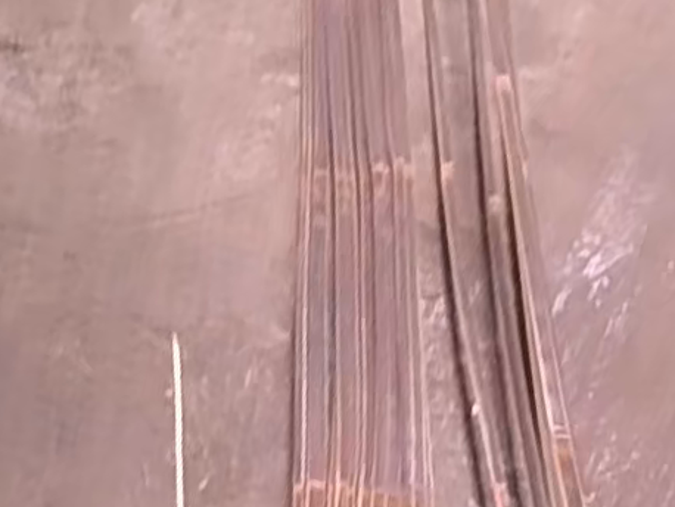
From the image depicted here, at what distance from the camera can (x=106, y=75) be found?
1.115 meters

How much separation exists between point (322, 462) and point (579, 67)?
58.3 centimetres

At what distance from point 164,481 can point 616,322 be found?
45.2cm

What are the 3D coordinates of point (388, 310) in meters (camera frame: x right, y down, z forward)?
(0.046, 0.052, 0.833)

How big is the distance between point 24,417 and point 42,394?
0.088 ft

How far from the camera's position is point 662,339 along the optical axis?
2.870ft

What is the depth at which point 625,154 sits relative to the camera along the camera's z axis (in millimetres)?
1003

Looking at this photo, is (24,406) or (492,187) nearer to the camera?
(24,406)

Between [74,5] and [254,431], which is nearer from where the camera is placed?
[254,431]

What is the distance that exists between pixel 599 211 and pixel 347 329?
31.6 centimetres

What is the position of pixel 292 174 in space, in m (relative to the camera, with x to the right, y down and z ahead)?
(-0.048, -0.083, 0.988)

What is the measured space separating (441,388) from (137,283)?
0.317 m

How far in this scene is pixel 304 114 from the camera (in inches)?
41.07

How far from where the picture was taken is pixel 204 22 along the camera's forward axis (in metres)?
1.166

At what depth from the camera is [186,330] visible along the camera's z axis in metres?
0.881

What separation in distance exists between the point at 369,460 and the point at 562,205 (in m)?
0.378

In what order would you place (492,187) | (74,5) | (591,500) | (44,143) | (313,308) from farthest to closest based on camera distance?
(74,5) > (44,143) > (492,187) > (313,308) > (591,500)

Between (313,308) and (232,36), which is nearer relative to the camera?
(313,308)

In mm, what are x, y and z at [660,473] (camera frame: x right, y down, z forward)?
(280, 191, 787)

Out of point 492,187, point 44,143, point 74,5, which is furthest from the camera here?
point 74,5

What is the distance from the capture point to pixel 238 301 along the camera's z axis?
2.977 ft

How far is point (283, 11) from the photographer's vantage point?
1161 mm

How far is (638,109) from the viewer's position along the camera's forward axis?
3.405 feet
